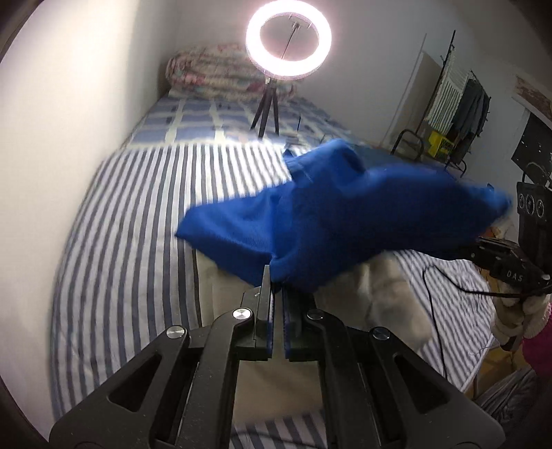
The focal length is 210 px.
> I need to know which is nearer the camera, the spot at pixel (x=145, y=315) or the spot at pixel (x=158, y=116).
The spot at pixel (x=145, y=315)
> The spot at pixel (x=119, y=199) — depth?
Approx. 0.299 m
> In this picture, how far from the camera is the spot at pixel (x=308, y=334)?
Approx. 0.071 m
> Is the camera more than 3 m away from the spot at pixel (x=390, y=99)? (Y/N)
N
> Estimate depth: the spot at pixel (x=131, y=98).
Approx. 0.529 m
> From this vantage point, how far off is the spot at pixel (x=126, y=93)?
Approx. 0.478 m
> Between the spot at pixel (x=158, y=116) and the spot at pixel (x=131, y=98), what's the distance?
Approx. 0.147 m
